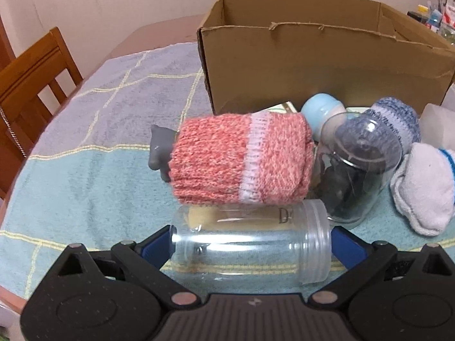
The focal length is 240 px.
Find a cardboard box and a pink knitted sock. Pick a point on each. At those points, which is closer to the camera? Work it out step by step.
Cardboard box: at (268, 48), depth ≈ 19.0 cm
Pink knitted sock: at (256, 157), depth ≈ 12.9 cm
Depths: 12.9 < 19.0
Closer to the camera: pink knitted sock
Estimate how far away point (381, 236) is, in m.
0.17
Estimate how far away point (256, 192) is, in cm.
12.7
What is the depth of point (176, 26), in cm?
55.7
